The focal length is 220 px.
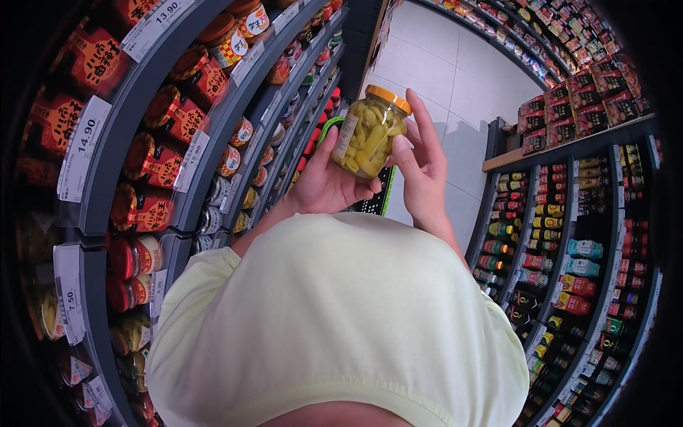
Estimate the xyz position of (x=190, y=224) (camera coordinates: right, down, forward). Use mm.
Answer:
(-252, 11, 310)

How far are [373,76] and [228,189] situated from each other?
1.547 m

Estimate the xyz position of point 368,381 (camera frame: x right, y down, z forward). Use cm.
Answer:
(2.0, 11.3, 11.9)

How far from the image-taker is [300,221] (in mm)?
217

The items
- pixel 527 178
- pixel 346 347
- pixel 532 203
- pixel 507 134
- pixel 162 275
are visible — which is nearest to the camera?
pixel 346 347

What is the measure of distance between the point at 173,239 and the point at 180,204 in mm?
62

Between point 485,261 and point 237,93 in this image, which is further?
point 485,261

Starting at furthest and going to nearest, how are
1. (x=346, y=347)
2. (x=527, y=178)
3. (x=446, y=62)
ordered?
(x=446, y=62), (x=527, y=178), (x=346, y=347)

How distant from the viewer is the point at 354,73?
1201mm

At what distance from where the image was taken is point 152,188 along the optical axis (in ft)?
0.751

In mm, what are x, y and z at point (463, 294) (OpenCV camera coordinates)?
(121, 74, 177)

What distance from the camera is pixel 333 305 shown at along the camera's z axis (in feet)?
0.523

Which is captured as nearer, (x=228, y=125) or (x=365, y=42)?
(x=228, y=125)

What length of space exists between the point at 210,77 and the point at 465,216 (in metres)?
1.767

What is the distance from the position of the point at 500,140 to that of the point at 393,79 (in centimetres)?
105.1

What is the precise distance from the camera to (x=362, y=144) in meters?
0.205

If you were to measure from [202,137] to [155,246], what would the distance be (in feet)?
0.629

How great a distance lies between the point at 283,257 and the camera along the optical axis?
0.186m

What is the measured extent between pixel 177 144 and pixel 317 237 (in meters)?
0.256

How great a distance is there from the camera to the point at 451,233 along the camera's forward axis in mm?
258

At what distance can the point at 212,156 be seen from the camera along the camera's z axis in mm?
306

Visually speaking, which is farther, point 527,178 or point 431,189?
point 527,178

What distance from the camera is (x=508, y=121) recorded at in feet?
5.433
